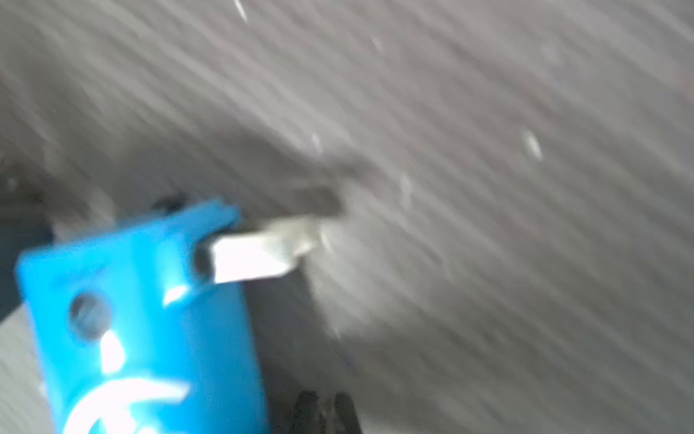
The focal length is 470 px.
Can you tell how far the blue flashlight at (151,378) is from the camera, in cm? 7.7 cm
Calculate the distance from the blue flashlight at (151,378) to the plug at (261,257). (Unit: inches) 0.9 in
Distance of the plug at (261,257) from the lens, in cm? 8.4 cm
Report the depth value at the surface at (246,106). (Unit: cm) 9.4 cm
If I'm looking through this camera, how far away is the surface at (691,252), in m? 0.085 m
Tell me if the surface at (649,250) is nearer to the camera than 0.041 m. no
